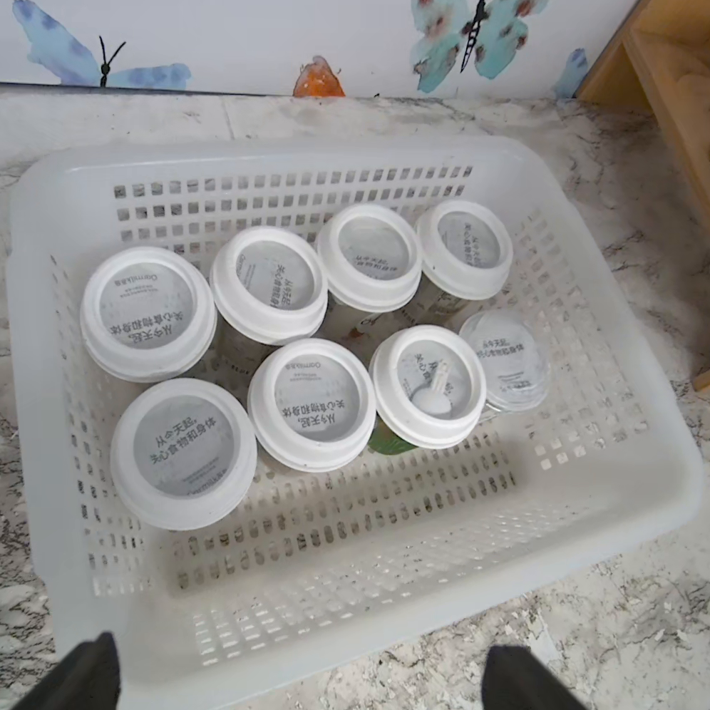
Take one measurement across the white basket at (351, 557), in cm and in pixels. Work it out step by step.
Actual size ≈ 26.5 cm
Opposite edges: (232, 143), (409, 637)
Apparent size = √((409 - 232)² + (637 - 143)²) = 525 px
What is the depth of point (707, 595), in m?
0.375
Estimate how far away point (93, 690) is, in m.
0.084
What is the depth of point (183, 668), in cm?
19.2
